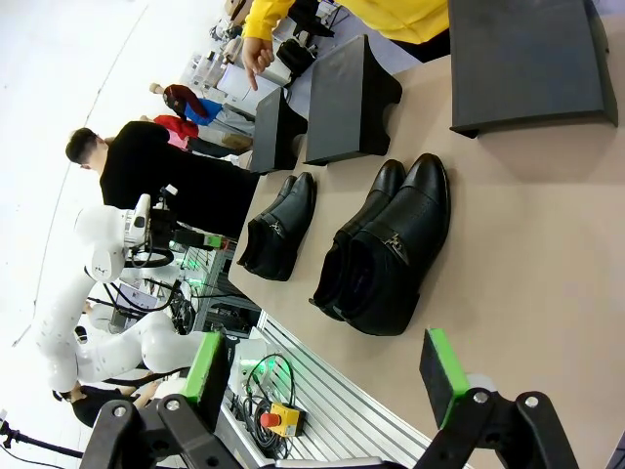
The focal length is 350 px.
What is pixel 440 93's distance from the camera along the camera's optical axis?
1.793 feet

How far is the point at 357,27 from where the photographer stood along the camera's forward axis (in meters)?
3.047

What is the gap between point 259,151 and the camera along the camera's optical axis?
1069 millimetres

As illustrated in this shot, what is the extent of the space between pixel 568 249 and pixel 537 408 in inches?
11.81

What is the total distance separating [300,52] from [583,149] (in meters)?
4.156

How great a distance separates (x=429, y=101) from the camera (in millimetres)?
569

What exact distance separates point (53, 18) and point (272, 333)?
16.298 ft

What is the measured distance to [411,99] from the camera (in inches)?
24.26

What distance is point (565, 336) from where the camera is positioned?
279mm

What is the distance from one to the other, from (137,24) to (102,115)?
1317mm

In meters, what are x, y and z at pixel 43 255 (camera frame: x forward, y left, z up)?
(3.590, 3.461, -0.185)

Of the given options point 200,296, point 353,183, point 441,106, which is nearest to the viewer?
point 441,106

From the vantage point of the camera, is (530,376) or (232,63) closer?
(530,376)

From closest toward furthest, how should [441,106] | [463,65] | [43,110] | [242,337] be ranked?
[463,65] → [441,106] → [242,337] → [43,110]

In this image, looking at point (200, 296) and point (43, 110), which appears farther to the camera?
point (43, 110)

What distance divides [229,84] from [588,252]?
4.561 m

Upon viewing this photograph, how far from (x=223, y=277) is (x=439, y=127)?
1.846 metres

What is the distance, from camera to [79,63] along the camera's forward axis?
132.65 inches

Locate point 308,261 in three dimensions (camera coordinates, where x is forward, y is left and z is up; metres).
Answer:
(0.769, 0.012, -0.044)

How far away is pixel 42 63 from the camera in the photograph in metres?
3.102

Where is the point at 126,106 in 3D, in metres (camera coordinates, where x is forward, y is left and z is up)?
(3.828, 2.376, 1.700)

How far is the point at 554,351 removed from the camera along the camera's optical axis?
0.285 m

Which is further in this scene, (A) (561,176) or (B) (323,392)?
(B) (323,392)
